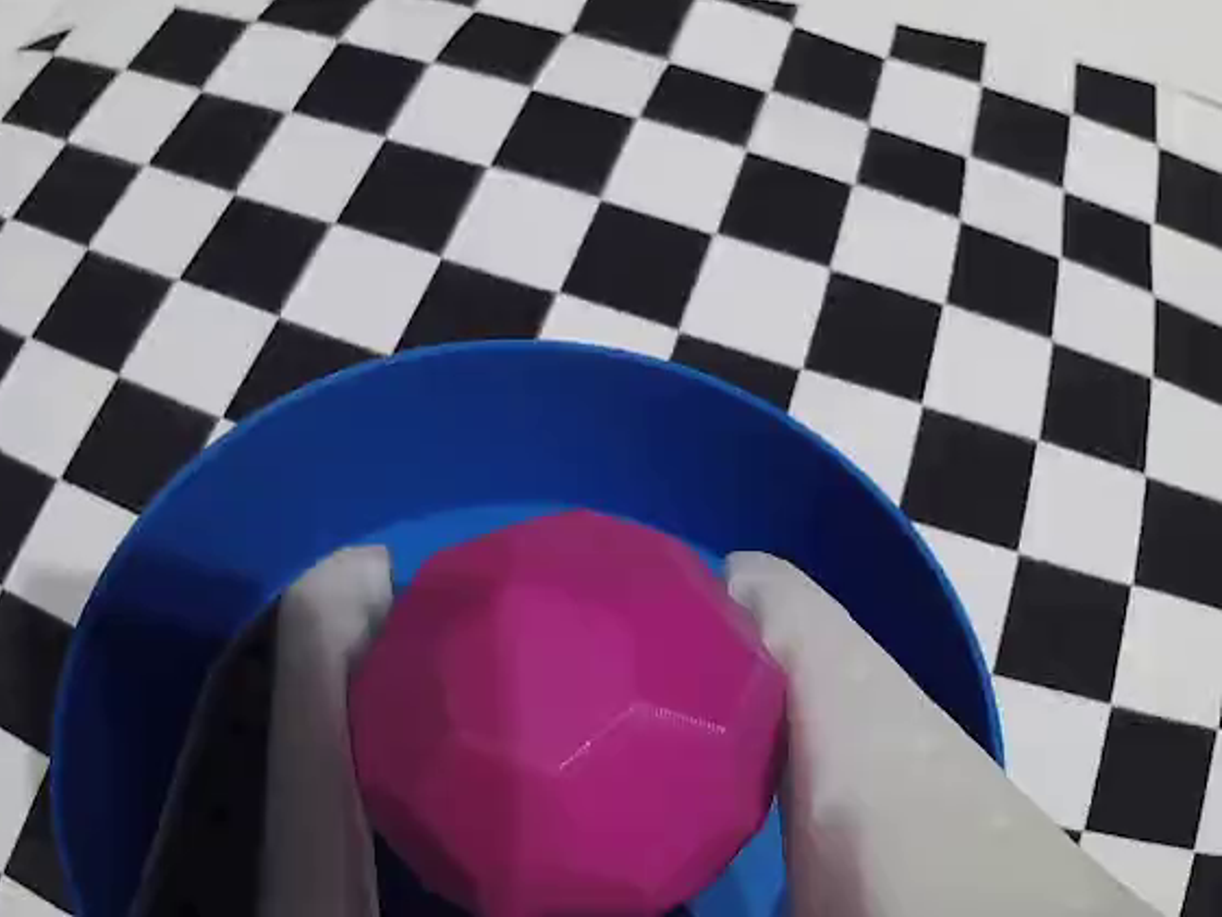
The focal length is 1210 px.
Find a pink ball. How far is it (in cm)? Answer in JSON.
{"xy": [567, 732], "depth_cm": 8.1}
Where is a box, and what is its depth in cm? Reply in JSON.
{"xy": [526, 419], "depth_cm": 15.3}
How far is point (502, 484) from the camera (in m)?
0.166
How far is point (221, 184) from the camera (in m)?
0.200
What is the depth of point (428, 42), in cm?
22.1
